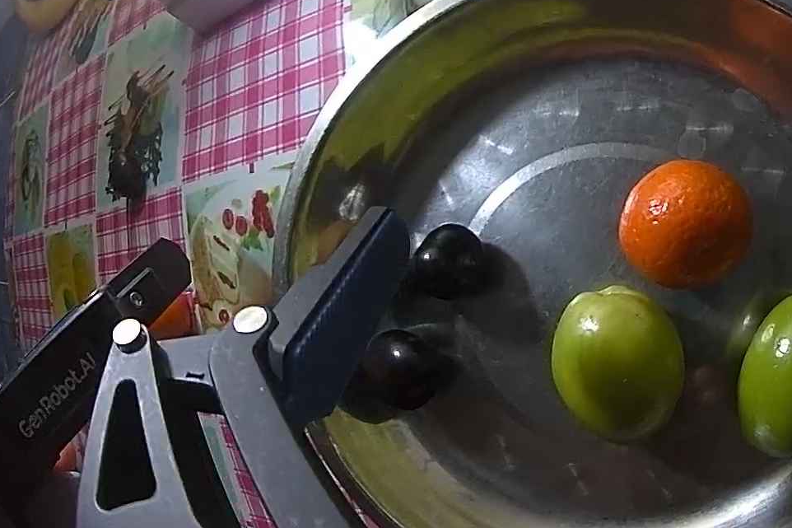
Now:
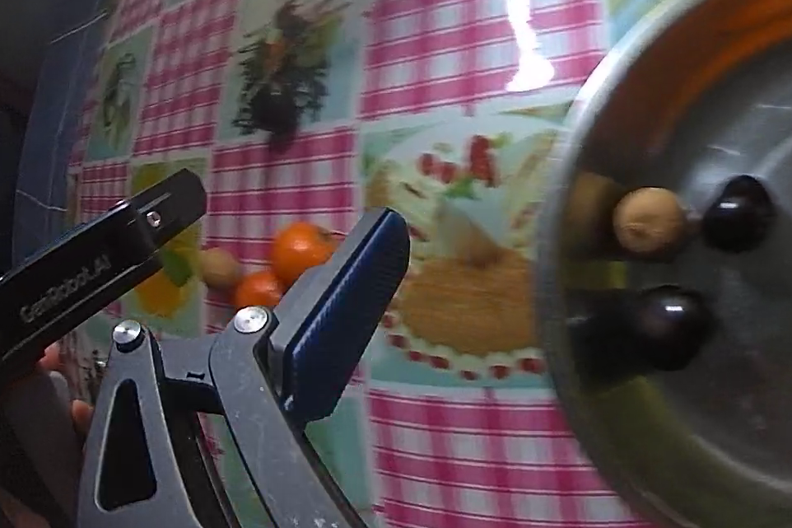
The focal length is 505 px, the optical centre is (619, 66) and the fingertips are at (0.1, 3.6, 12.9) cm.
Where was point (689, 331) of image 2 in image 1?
[415, 375]
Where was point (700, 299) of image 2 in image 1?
[421, 344]
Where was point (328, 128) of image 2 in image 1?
[164, 190]
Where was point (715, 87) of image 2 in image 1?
[433, 130]
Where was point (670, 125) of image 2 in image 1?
[394, 172]
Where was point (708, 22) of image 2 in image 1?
[414, 66]
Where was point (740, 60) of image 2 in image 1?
[460, 97]
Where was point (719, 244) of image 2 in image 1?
[431, 292]
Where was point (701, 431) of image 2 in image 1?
[463, 466]
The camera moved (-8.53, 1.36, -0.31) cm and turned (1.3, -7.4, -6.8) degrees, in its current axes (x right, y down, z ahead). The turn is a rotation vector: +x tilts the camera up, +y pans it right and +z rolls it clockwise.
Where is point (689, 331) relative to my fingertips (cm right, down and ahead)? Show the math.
Same point in image 1: (415, 375)
Lens distortion: too large to triangulate
Estimated depth ≈ 14.2 cm
Right of the camera ≈ 2.2 cm
Down from the camera ≈ 8.3 cm
From the fingertips = (right, down, depth) - fingertips = (2.2, 8.3, 14.2) - (0.1, 3.6, 12.9) = (2.1, 4.7, 1.3) cm
Between the fingers? no
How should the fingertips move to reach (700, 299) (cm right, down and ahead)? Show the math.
Same point in image 1: (421, 344)
Lens distortion: too large to triangulate
Estimated depth ≈ 15.0 cm
Right of the camera ≈ 2.6 cm
Down from the camera ≈ 7.5 cm
From the fingertips = (right, down, depth) - fingertips = (2.6, 7.5, 15.0) - (0.1, 3.6, 12.9) = (2.5, 3.9, 2.1) cm
Between the fingers? no
